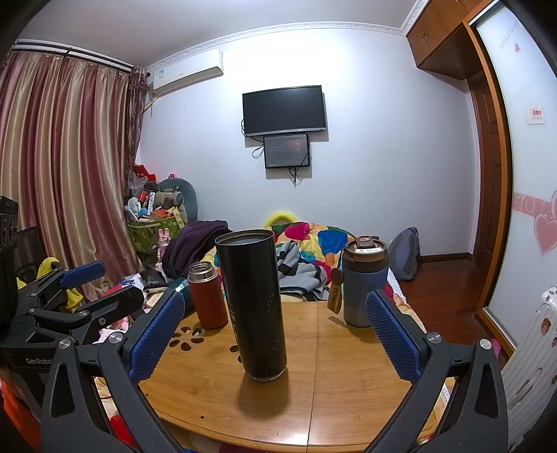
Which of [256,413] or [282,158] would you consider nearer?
[256,413]

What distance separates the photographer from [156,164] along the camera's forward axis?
2118 mm

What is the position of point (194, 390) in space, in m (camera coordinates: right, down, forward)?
(-0.113, 0.227, 0.229)

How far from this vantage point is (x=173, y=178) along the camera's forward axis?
204.4 cm

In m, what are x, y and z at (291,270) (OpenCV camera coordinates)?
(0.071, 0.156, 0.844)

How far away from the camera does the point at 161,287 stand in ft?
2.904

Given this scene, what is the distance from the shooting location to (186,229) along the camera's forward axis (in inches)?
43.58

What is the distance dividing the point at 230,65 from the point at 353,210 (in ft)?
6.340

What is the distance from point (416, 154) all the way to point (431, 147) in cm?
21.4

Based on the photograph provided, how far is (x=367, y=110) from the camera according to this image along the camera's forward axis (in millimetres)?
1608

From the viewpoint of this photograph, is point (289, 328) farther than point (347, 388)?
Yes

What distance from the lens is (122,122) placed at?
1.690 meters

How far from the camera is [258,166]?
1952 mm

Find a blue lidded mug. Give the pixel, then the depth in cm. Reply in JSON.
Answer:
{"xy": [364, 281], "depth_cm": 31.3}

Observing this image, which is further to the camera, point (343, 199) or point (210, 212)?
point (210, 212)

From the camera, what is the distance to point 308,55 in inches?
60.75

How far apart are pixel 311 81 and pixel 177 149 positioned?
1.542 m

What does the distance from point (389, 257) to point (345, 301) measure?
1639 mm
